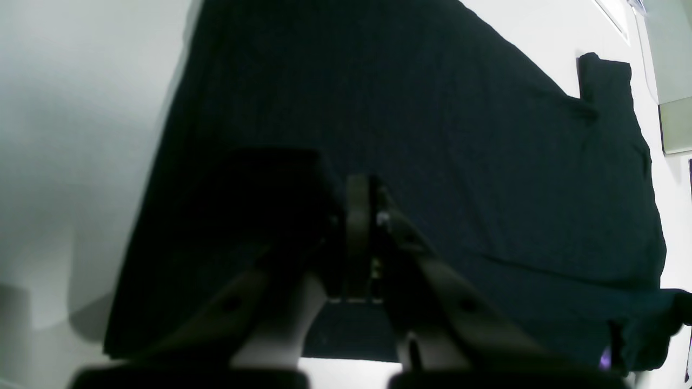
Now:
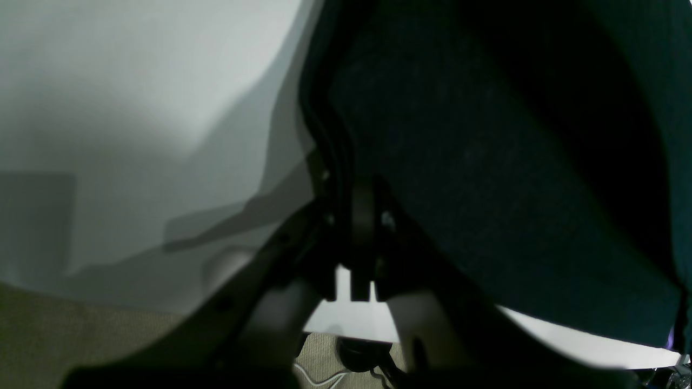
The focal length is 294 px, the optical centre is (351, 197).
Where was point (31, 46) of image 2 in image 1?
out of view
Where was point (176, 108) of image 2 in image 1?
out of view
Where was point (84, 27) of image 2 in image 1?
out of view
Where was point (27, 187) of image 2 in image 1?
out of view
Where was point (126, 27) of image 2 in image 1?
out of view
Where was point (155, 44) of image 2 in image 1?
out of view
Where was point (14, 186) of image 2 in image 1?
out of view
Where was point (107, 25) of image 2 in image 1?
out of view
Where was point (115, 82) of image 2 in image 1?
out of view
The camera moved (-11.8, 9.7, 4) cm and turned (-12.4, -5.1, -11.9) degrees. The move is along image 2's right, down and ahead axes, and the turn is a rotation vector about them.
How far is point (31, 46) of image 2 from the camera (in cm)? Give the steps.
In image 1: out of view, so can't triangulate
Estimated depth ≈ 7.6 cm
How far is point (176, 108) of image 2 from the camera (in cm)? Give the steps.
In image 1: out of view, so can't triangulate
Estimated depth ≈ 9.1 cm
